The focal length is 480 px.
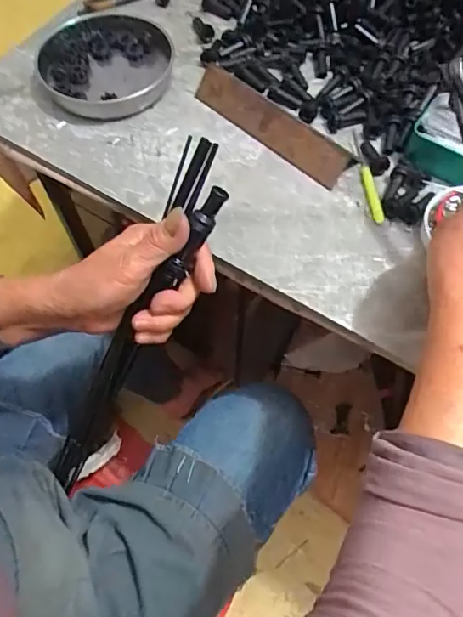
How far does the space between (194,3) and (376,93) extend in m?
0.270

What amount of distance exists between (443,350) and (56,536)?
342 millimetres

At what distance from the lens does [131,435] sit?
108.0cm

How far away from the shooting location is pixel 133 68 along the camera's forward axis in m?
0.562

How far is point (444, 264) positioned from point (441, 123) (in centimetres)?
23.8

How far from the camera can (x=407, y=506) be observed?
0.231m

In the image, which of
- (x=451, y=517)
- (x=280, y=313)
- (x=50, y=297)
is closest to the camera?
(x=451, y=517)

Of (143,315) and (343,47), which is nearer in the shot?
(143,315)

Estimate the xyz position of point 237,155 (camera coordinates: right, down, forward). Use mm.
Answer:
(6, -153, 480)

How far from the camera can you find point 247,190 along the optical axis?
0.457m

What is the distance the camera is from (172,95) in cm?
52.1

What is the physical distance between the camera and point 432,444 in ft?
0.790

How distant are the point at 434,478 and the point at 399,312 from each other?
0.193 metres

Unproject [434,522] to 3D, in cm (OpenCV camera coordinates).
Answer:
(9.5, 10.0, 22.4)

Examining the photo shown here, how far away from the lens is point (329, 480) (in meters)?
1.089

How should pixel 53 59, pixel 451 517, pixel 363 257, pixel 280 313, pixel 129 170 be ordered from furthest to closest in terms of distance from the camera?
pixel 280 313 → pixel 53 59 → pixel 129 170 → pixel 363 257 → pixel 451 517

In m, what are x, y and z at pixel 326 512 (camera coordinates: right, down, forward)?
(0.202, 0.434, 1.015)

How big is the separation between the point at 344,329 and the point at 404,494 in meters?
0.179

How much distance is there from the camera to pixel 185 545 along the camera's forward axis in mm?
429

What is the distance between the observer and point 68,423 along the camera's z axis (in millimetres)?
577

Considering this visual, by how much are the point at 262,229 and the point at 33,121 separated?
27.9 cm

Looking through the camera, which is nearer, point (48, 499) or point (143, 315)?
point (143, 315)

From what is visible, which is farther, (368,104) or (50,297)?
(368,104)
